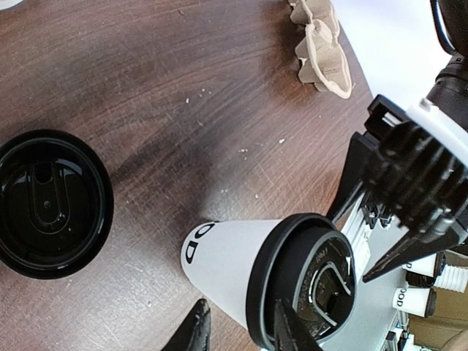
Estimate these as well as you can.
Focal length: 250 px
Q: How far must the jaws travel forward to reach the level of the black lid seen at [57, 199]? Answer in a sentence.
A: The along-axis distance from the fingertips to the black lid seen at [57, 199] works out to 1.9 inches.
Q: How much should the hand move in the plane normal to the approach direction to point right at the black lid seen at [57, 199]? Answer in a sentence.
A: The sideways and vertical offset from the gripper's axis to the black lid seen at [57, 199] is 4.7 inches left and 1.0 inches up.
